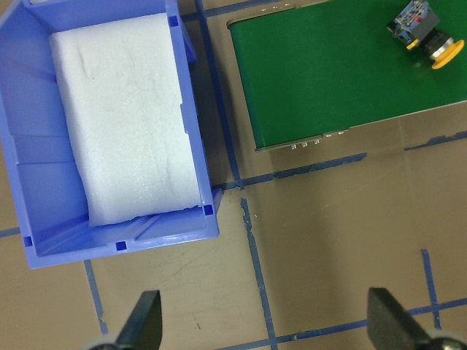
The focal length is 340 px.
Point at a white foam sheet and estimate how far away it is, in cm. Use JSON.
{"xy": [117, 78], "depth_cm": 44.0}
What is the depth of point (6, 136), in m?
0.34
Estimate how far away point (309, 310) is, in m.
0.49
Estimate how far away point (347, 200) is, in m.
0.48
